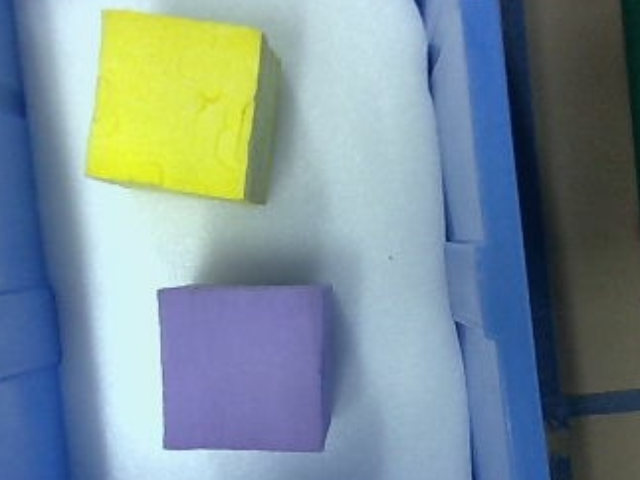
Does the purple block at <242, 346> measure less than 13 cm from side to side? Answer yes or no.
Yes.
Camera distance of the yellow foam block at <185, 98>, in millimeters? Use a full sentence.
Seen from the camera, the yellow foam block at <185, 98> lies at a depth of 328 mm.
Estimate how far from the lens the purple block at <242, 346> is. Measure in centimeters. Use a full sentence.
The z-distance from the camera to the purple block at <242, 346> is 33.0 cm.
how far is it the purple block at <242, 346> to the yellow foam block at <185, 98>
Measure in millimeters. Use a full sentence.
Between the purple block at <242, 346> and the yellow foam block at <185, 98>, the distance is 91 mm.
